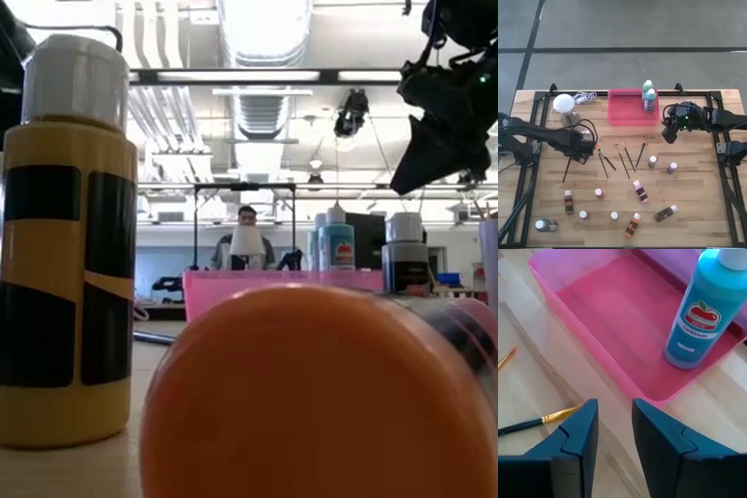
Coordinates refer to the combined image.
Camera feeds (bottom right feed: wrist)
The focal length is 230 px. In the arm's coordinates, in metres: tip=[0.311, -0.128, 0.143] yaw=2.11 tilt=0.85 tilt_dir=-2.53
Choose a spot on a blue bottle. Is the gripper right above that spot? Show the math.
Blue bottle: pixel (712, 311)
Where the gripper would land: (620, 454)
Offset right in the picture ≈ 0.082 m
Offset up in the picture ≈ 0.100 m
Picture right, in the arm's axes = (cos(yaw), sin(yaw)) = (cos(2.11), sin(2.11)) = (-0.513, 0.858)
Picture up, in the arm's axes = (-sin(yaw), cos(yaw)) = (-0.858, -0.513)
Move = offset right · picture right + offset up · picture up = 0.082 · (-0.513, 0.858) + 0.100 · (-0.858, -0.513) = (-0.128, 0.019) m
New position = tip + move = (0.311, -0.128) + (-0.128, 0.019) = (0.183, -0.109) m
Distance to move = √((-0.128)² + 0.019²) = 0.129 m
Lined up (within 0.02 m)? 0.129 ≥ 0.02, so no
